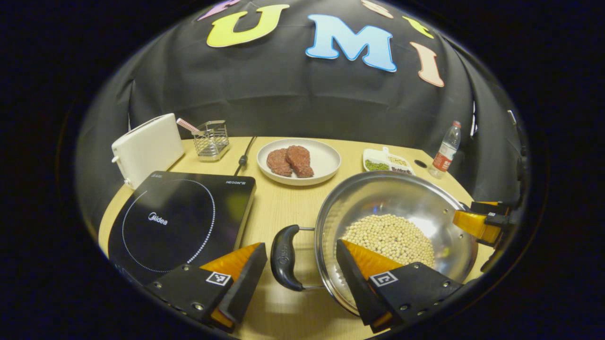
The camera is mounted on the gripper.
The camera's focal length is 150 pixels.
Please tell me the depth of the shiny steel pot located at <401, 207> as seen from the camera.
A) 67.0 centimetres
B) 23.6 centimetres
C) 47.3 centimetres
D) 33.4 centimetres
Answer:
B)
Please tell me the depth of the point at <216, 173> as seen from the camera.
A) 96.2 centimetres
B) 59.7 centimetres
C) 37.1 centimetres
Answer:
C)
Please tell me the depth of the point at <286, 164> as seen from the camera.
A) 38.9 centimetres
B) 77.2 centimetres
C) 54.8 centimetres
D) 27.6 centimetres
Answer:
A)
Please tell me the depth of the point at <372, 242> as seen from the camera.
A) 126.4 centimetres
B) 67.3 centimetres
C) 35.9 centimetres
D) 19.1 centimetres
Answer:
D)
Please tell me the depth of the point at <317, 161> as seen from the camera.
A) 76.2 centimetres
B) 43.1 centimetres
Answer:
B)
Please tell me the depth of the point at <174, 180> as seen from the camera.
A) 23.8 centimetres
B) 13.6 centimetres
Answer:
A)
